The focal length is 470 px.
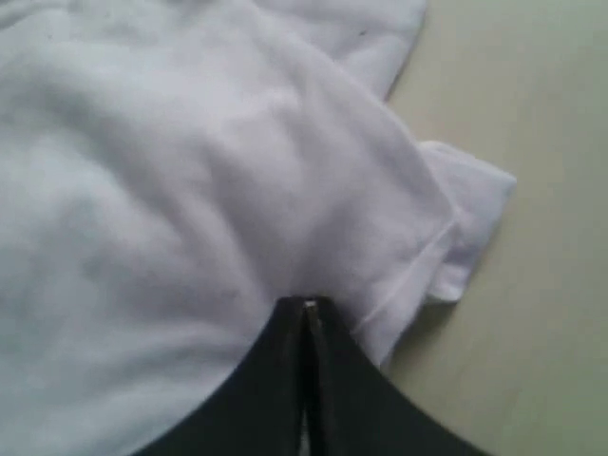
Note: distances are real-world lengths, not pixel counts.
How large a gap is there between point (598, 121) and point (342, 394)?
11.7 cm

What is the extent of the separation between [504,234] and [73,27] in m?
0.170

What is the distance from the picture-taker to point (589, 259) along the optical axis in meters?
0.131

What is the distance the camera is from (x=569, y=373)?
0.414 ft

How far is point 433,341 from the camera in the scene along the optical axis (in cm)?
13.5

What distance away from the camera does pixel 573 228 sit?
0.439ft

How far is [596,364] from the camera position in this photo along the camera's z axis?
12.5 cm

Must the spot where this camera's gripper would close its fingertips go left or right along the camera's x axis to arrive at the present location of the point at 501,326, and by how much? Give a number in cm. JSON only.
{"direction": "right", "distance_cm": 5.4}

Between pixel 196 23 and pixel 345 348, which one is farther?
pixel 196 23

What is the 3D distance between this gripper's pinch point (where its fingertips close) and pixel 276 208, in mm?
38

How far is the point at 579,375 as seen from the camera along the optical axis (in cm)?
12.6

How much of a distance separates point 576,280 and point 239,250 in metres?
0.095

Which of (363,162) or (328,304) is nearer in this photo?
(328,304)

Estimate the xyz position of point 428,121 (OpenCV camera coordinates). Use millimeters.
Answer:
(40, -27, 149)

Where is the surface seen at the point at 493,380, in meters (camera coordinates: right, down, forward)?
(0.053, 0.048, 0.130)

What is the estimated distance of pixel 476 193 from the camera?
139mm

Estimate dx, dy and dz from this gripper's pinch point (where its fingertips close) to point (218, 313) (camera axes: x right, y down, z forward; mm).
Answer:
(-26, -1, 17)

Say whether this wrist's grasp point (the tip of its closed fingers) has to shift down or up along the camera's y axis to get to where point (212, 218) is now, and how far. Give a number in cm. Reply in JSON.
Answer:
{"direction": "up", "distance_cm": 2.8}

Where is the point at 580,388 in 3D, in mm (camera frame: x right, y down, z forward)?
(74, 48, 125)

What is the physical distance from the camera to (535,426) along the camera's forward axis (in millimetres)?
126

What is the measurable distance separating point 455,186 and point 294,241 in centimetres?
5.1

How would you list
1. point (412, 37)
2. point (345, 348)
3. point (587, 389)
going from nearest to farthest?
point (345, 348)
point (587, 389)
point (412, 37)

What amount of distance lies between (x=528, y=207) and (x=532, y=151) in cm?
1.7

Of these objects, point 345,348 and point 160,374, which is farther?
point 160,374

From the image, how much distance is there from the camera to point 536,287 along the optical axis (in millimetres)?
133

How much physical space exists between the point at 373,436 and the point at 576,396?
9.1cm

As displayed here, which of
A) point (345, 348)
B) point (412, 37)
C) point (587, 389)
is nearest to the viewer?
point (345, 348)
